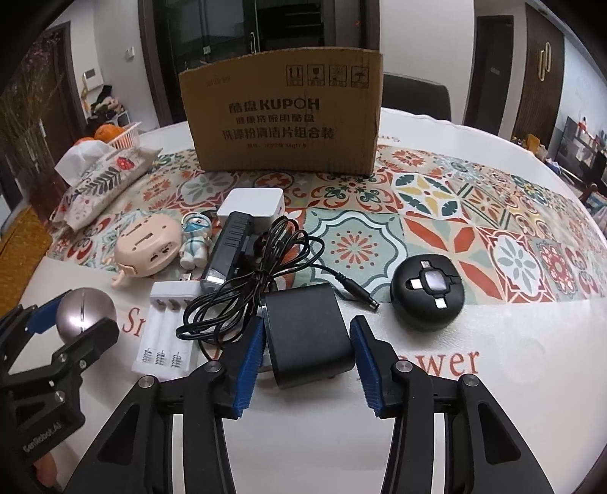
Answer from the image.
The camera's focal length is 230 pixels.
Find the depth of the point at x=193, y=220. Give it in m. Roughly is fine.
0.18 m.
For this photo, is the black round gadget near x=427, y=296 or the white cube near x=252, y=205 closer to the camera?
The black round gadget.
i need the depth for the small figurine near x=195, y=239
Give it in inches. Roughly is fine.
7 in.
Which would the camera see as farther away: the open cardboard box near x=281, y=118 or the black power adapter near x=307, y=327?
The open cardboard box.
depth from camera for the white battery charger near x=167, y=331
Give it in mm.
137 mm.
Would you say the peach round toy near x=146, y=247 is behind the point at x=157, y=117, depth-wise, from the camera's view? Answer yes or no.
No.
